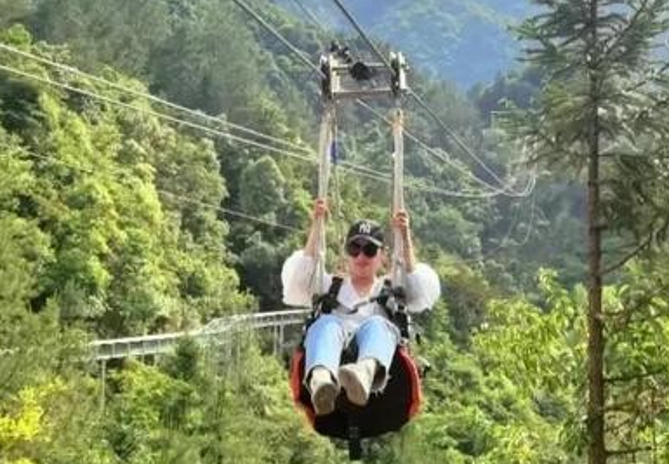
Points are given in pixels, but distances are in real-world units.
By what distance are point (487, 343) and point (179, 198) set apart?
90.5 ft

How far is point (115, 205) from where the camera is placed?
32.0m

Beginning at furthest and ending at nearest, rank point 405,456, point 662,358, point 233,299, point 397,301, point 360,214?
1. point 360,214
2. point 233,299
3. point 405,456
4. point 662,358
5. point 397,301

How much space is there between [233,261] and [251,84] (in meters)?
20.6

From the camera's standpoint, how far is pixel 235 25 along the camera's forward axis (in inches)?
2614

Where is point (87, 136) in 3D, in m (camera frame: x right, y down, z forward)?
(-8.97, -3.49, 33.19)

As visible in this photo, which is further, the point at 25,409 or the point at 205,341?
the point at 205,341

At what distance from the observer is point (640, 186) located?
9.92 meters

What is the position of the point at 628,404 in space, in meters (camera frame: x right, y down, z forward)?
(3.07, 1.80, 9.33)

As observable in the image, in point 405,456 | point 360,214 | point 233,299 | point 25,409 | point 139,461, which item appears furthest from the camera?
point 360,214

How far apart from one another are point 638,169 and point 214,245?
30.1 m

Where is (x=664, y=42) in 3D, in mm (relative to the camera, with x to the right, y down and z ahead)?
(4013, -2302, 10763)

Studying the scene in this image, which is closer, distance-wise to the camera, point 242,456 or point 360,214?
point 242,456

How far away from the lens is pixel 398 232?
5103 millimetres

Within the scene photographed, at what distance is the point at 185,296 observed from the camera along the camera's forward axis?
34.7 metres

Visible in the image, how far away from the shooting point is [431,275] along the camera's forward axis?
5252 mm

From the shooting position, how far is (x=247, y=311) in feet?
122

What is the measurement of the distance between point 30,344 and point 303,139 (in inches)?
1468

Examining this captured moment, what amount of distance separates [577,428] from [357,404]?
5.95m

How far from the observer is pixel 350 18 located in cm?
514

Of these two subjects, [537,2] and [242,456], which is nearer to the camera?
[537,2]

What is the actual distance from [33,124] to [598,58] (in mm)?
24605

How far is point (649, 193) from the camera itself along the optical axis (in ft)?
32.4
